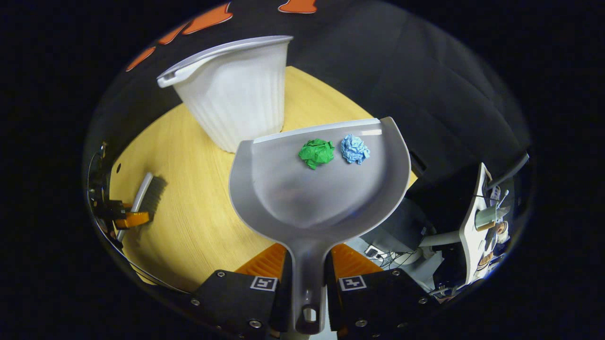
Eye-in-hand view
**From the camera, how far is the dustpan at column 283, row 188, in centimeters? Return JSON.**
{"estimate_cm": 19.0}

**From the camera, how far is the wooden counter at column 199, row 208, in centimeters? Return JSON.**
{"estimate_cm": 23.9}

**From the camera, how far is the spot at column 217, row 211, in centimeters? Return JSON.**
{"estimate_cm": 24.1}

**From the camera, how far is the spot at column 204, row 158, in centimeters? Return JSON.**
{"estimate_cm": 29.1}

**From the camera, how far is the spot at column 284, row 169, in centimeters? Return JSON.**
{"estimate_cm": 20.1}

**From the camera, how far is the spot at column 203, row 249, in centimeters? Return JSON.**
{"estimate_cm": 20.4}

